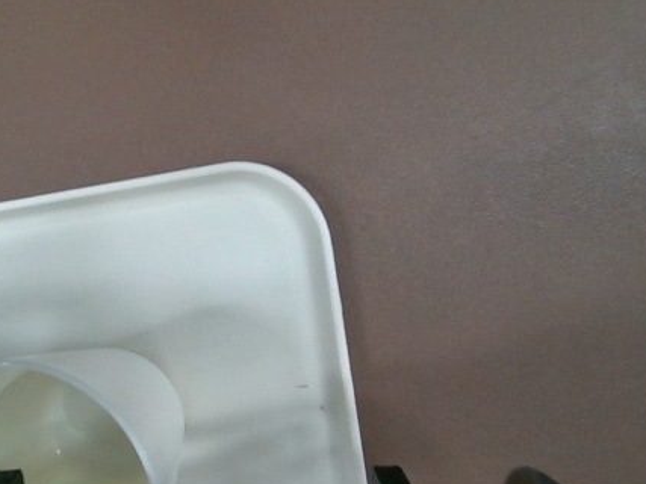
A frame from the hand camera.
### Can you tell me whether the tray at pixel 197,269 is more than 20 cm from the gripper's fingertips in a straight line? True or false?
False.

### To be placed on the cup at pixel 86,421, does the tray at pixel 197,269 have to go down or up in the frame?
down

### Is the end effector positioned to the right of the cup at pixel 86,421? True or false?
True.

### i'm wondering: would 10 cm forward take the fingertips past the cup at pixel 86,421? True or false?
True.

